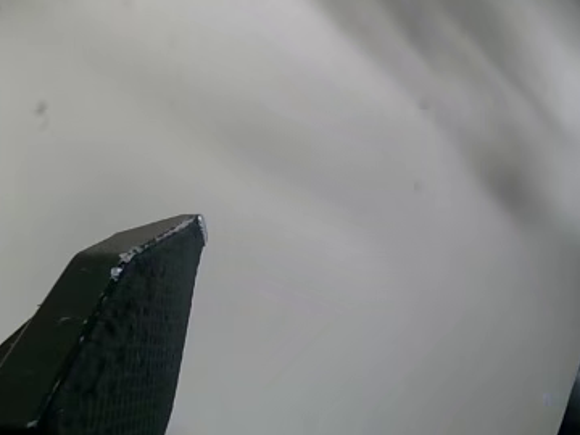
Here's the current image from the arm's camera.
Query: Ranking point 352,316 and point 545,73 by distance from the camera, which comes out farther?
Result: Point 545,73 is the farther one.
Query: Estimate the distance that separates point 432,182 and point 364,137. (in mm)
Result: Close to 26 mm.
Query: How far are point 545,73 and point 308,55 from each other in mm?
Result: ~123 mm
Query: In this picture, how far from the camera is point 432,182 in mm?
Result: It's about 195 mm away.
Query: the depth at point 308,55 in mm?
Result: It's 192 mm away.
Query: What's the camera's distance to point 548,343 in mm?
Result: 192 mm, roughly.
